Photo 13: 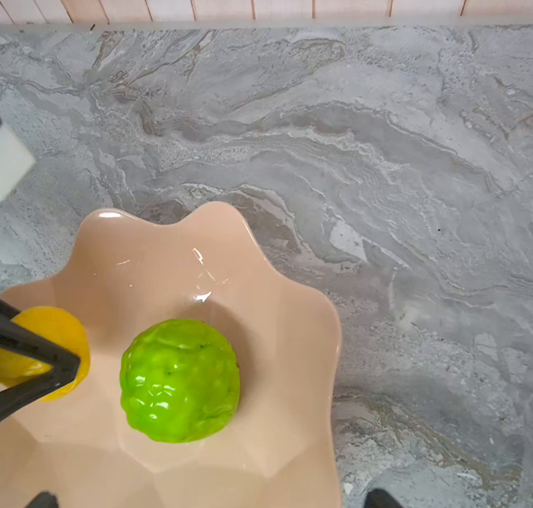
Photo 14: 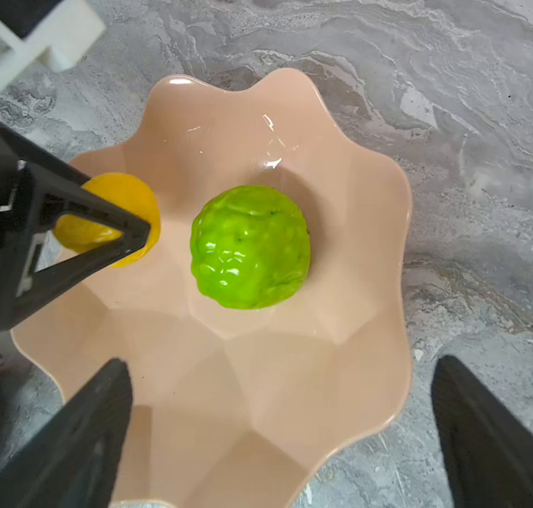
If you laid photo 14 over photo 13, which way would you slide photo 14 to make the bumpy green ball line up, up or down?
down
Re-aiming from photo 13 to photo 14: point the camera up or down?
down
